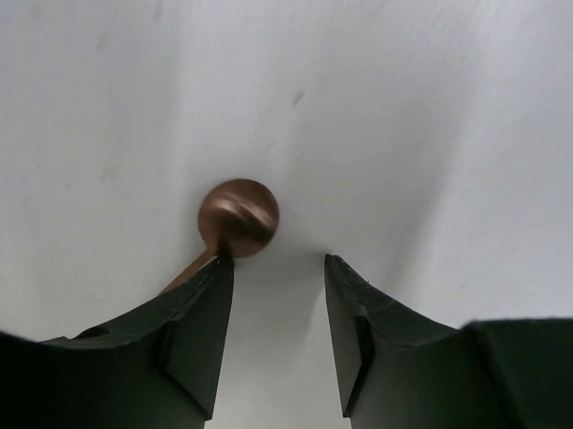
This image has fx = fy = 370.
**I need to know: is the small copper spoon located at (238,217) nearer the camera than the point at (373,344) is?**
No

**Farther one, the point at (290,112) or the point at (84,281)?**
The point at (84,281)

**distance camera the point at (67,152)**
Approximately 12.6 cm

